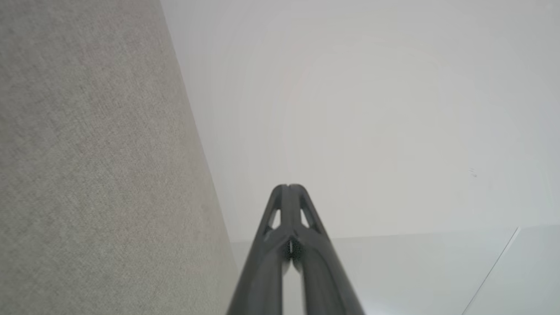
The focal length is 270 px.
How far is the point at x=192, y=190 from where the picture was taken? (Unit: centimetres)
~36.5 centimeters.
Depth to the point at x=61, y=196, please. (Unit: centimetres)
~17.0 centimeters.
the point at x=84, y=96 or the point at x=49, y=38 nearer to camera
The point at x=49, y=38.
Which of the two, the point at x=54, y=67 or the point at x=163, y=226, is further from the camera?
The point at x=163, y=226.
